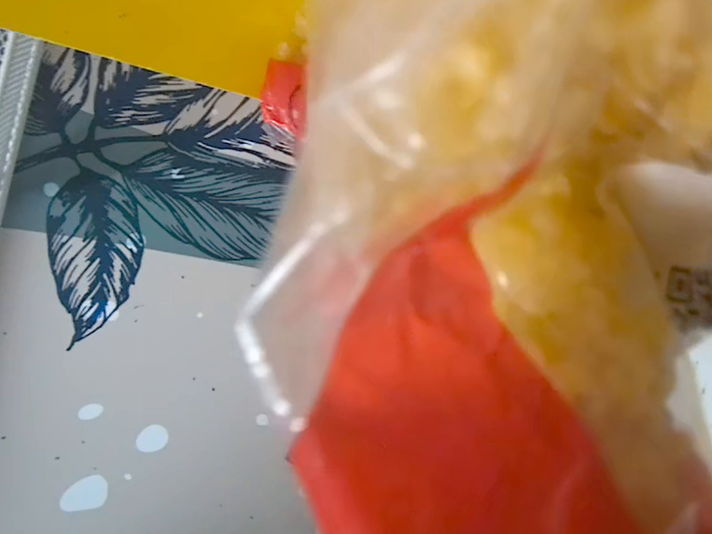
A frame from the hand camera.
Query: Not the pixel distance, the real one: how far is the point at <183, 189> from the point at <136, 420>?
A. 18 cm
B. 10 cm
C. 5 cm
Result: A
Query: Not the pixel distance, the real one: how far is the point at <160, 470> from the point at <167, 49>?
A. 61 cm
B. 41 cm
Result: B
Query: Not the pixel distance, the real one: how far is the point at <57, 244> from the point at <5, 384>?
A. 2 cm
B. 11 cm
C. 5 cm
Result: B
